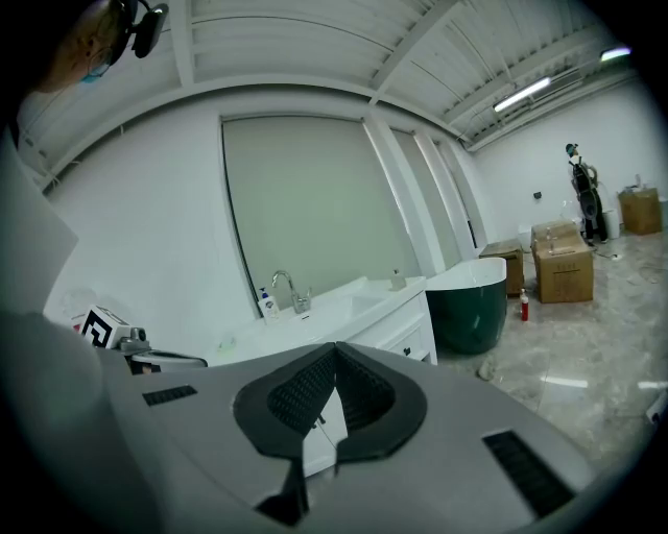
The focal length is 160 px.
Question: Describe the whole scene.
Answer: A gripper with dark, textured fingers faces a white vanity with a sink and faucet in a white-walled room. To the right are a freestanding tub, cardboard boxes and a small red bottle on a shiny marbled floor. Long lights hang from the ceiling, and part of a person's head shows at the top left.

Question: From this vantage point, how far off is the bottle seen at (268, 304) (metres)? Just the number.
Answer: 0.80

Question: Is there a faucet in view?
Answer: Yes, there is a silver faucet at the sink.

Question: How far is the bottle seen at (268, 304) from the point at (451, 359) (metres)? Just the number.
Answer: 1.43

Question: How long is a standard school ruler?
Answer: About 30 centimeters, or 12 inches.

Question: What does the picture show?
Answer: It shows a gripper in front of a white sink cabinet in a bright room with a bathtub and cardboard boxes.

